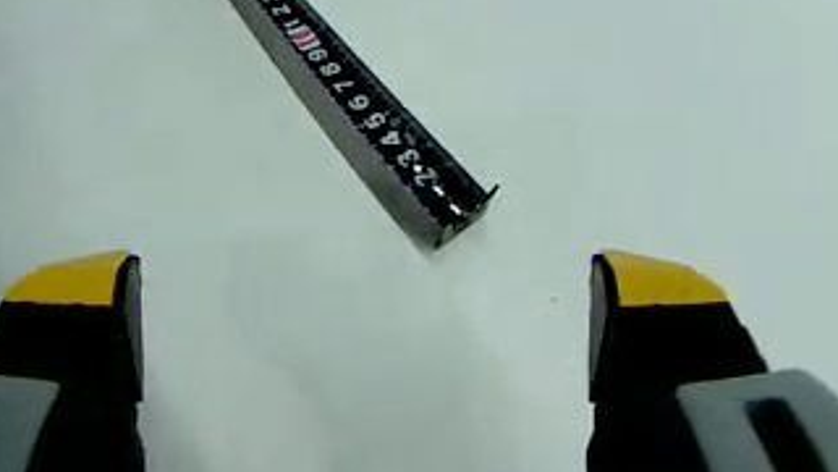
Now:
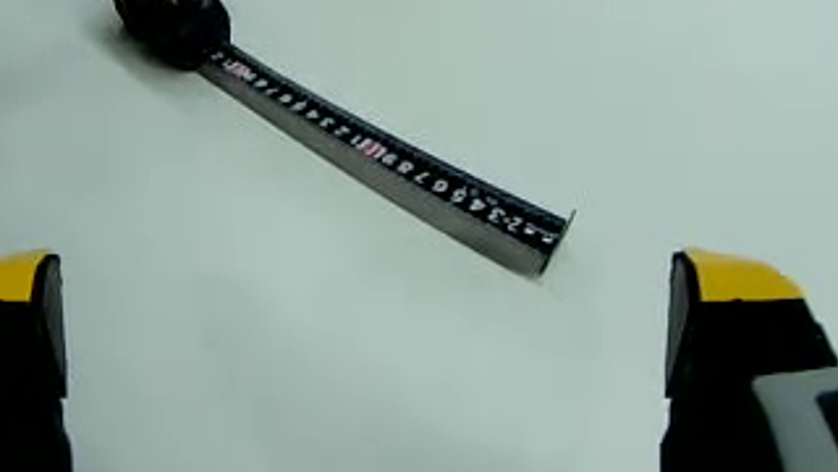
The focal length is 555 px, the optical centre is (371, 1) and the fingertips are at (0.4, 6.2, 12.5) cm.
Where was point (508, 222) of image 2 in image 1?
[418, 171]
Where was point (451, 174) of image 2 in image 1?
[377, 91]
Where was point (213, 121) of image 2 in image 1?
out of view
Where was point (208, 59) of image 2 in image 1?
out of view
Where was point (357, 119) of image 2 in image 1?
out of view
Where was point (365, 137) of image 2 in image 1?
[303, 23]
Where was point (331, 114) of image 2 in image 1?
out of view
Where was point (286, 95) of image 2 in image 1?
out of view
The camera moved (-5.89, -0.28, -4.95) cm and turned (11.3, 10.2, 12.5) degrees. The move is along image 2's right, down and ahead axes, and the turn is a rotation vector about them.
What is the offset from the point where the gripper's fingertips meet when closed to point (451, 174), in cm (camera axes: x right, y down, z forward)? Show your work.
Match in image 1: (377, 91)
Lens distortion: small
Without the rotation = (377, 91) rotated by (-11.3, -10.2, -12.5) degrees = (309, 217)
Shift in x = 309 - 451 = -142 px
Pixels from centre = 309 - 371 = -62 px
Depth = (focal length · move right - pixels from centre · move ahead) / shift = (555 · (-5.89) - (-62) · (-4.95)) / (-142) = (-3268.95 - 306.9) / (-142) = -3575.85 / (-142) = 25.2 cm
Right of the camera ≈ 3.8 cm
Down from the camera ≈ 8.2 cm
From the fingertips = (right, down, depth) - fingertips = (3.8, 8.2, 25.2) - (0.4, 6.2, 12.5) = (3.4, 2.0, 12.7) cm
Is that point where the fingertips would close? no
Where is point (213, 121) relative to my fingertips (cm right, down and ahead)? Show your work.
Match in image 1: out of view, so can't triangulate
Estimated depth ≈ 29.1 cm
Right of the camera ≈ -8.6 cm
Down from the camera ≈ 6.6 cm
From the fingertips = (right, down, depth) - fingertips = (-8.6, 6.6, 29.1) - (0.4, 6.2, 12.5) = (-9.0, 0.4, 16.6) cm
Is that point where the fingertips would close? no
